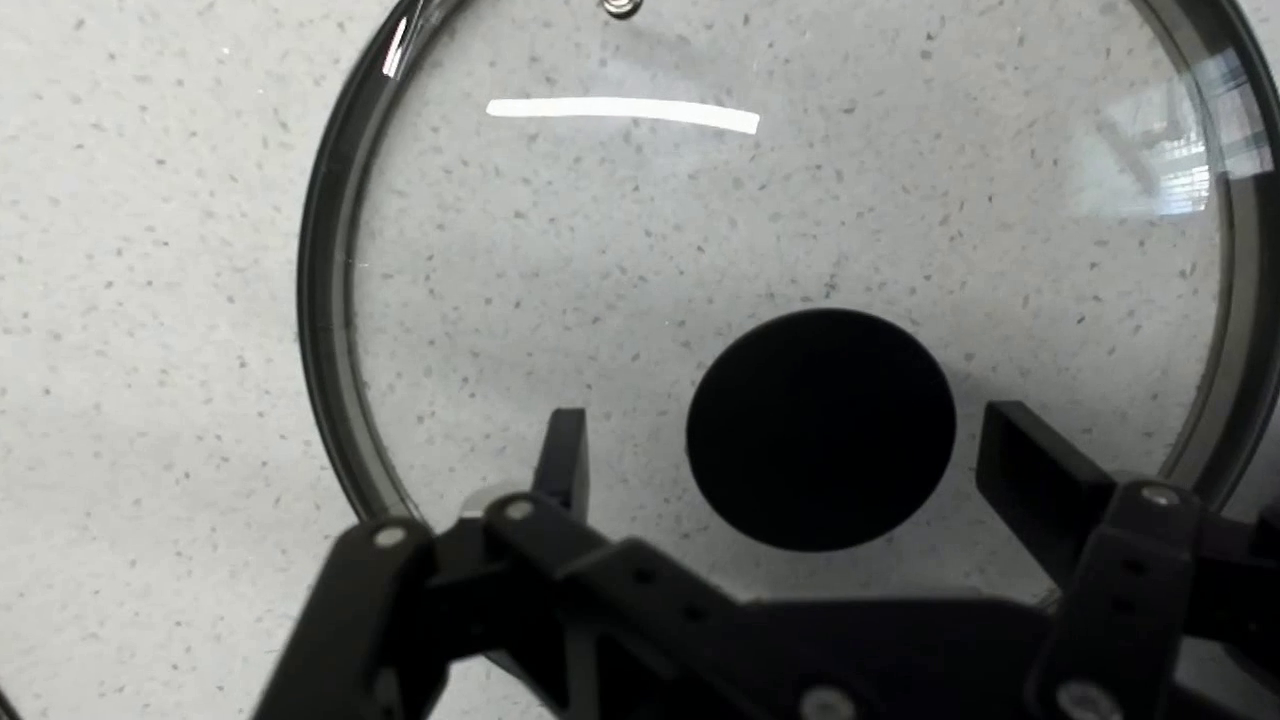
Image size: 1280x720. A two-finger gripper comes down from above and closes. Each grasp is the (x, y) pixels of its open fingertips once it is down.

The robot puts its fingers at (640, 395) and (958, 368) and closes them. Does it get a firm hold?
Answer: Yes

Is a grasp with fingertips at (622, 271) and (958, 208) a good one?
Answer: No

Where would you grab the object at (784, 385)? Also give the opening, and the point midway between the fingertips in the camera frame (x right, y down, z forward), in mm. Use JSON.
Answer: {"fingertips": [[655, 450], [948, 322]], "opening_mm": 81, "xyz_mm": [38, 10, 187]}

